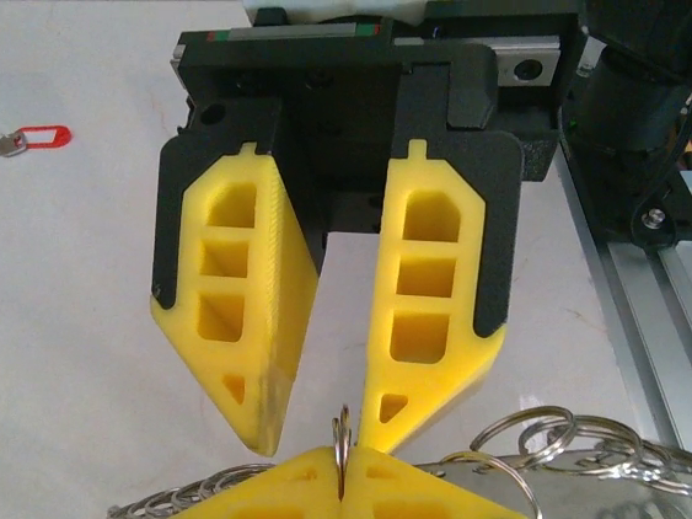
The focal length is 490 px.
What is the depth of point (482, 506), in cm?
6.8
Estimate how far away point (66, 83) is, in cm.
44.0
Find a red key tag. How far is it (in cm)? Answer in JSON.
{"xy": [47, 135], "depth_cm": 39.0}
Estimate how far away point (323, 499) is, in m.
0.07
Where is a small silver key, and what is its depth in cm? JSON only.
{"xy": [11, 144], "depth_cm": 38.3}
